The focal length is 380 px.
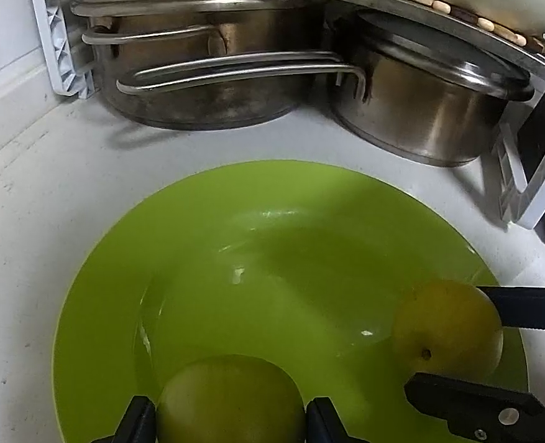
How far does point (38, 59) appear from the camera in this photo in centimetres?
28.5

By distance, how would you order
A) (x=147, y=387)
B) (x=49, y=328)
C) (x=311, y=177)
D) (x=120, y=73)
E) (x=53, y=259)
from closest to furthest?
(x=147, y=387) < (x=49, y=328) < (x=53, y=259) < (x=311, y=177) < (x=120, y=73)

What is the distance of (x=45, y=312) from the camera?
0.165 metres

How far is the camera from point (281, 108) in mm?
302

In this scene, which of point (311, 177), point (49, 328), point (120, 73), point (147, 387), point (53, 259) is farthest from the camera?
point (120, 73)

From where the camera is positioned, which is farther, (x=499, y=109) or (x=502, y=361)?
(x=499, y=109)

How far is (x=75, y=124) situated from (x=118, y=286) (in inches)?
7.77

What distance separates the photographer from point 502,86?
22.7cm

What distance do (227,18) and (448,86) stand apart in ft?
0.492

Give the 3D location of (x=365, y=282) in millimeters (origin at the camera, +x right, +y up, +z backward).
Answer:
(48, -30, -191)

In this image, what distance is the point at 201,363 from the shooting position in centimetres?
10.6

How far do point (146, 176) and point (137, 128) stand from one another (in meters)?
0.066

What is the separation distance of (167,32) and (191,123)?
86 mm

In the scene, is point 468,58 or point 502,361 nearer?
point 502,361

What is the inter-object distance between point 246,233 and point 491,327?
130 millimetres

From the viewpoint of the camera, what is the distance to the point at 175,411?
0.308 feet

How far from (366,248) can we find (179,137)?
0.160 m

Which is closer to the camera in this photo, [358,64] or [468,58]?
[468,58]

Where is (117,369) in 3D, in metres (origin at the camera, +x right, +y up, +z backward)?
(-0.063, -0.058, -0.137)

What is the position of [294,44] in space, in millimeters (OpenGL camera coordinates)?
(18, 130, -258)

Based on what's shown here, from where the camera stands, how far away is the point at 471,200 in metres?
0.266

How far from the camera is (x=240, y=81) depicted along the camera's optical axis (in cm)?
25.7

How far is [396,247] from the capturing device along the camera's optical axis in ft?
0.671
